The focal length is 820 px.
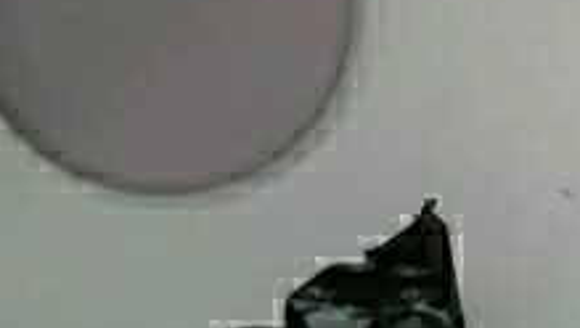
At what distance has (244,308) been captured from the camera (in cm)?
54.5

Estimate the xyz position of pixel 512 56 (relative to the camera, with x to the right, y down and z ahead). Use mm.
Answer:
(143, -69, 513)

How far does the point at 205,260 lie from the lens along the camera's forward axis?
54.8 cm

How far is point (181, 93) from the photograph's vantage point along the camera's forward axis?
20.87 inches

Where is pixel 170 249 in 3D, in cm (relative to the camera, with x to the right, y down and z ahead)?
(-7.6, 5.5, 55.1)

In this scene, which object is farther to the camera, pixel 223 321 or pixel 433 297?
pixel 223 321

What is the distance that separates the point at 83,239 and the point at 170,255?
0.189 ft

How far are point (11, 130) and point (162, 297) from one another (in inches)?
5.64

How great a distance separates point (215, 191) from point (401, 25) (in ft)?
0.532

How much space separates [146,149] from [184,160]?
0.079 feet

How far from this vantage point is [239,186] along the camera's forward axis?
0.542 metres

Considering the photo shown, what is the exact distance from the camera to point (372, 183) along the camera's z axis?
52.9 centimetres

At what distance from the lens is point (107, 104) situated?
1.760ft

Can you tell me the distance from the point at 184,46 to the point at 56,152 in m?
0.104

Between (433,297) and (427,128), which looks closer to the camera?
(433,297)

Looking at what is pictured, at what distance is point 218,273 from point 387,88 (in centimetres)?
16.2

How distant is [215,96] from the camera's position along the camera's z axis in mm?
528

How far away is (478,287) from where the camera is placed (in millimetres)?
523

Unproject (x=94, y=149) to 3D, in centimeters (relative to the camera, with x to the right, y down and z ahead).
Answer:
(-12.2, -1.0, 54.0)

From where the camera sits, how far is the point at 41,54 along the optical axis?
538 mm
